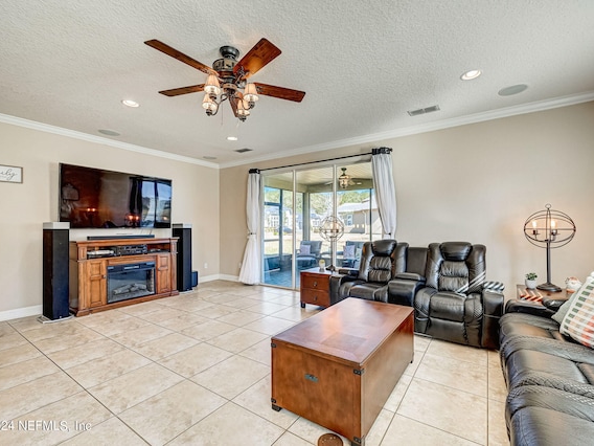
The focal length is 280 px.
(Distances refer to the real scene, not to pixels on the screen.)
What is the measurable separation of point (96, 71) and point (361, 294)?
375 centimetres

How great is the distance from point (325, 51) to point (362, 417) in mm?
2804

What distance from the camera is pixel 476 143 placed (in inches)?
150

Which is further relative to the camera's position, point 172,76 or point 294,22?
point 172,76

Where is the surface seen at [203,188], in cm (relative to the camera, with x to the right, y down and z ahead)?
(-218, -80, 671)

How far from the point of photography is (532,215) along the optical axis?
11.2ft

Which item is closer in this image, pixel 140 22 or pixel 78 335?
pixel 140 22

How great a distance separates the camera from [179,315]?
4.22 m

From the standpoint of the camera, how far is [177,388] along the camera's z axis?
2.34 m

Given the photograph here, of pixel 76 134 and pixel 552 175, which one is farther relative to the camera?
pixel 76 134

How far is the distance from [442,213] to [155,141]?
5055 millimetres

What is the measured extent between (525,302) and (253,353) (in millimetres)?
2725

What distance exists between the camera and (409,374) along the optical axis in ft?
8.10

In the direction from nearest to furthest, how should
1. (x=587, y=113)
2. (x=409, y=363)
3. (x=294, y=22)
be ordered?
(x=294, y=22)
(x=409, y=363)
(x=587, y=113)

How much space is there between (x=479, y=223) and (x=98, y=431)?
4475 millimetres

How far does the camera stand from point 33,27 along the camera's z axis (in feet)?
7.44

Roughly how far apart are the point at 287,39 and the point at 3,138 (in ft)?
14.6

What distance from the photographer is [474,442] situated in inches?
65.5

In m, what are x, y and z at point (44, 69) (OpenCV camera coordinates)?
(-2.45, -1.49, 2.85)

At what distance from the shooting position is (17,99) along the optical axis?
356 centimetres

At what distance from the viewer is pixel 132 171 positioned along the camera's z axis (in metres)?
5.48

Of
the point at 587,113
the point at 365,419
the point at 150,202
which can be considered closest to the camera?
the point at 365,419

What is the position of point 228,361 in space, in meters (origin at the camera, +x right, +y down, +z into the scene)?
(-0.66, 1.36, 2.77)
